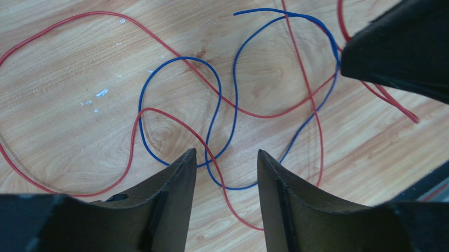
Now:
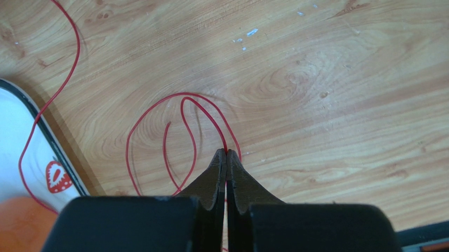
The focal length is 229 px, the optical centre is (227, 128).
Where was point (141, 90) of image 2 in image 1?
out of view
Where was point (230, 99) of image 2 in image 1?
[88, 167]
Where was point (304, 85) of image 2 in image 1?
[169, 140]
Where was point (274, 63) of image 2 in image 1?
[133, 122]
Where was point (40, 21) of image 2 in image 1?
out of view
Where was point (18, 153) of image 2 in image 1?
out of view
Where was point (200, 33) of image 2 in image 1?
[37, 98]
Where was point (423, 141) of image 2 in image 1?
hidden
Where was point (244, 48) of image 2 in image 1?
[95, 110]
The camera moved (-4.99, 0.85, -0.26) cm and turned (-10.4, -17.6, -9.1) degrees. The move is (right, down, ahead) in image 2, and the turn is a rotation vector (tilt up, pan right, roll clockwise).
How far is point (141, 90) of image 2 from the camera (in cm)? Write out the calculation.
In image 1: out of view, so can't triangulate
Estimated depth ≈ 19.8 cm
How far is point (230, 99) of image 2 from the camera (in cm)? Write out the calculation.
In image 1: (88, 167)
Lens distortion: small
Without the rotation = (88, 167) rotated by (10.4, 17.6, 9.1) degrees = (171, 108)
Disparity in x = 171 − 230 = -59 px
Pixels from centre = 171 − 227 = -56 px
Depth = (focal length × move right − pixels from centre × move ahead) ÷ disparity = (229 × (-4.99) − (-56) × (-0.26)) ÷ (-59) = (-1142.71 − 14.56) ÷ (-59) = -1157.27 ÷ (-59) = 19.6 cm
